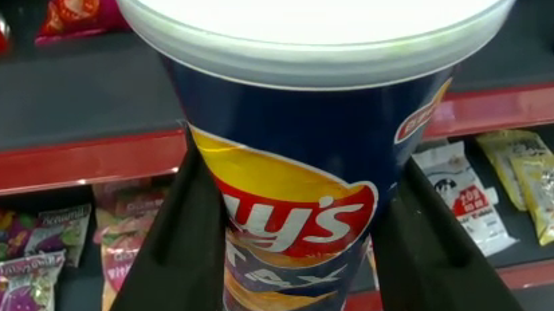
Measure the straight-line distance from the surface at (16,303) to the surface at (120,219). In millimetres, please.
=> 203 millimetres
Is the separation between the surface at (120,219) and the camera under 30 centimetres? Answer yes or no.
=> no
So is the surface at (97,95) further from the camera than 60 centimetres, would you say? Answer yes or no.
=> no
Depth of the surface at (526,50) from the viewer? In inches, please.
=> 17.6 inches
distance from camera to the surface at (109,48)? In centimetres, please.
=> 47.5 centimetres
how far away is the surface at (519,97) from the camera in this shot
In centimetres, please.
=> 41.1 centimetres
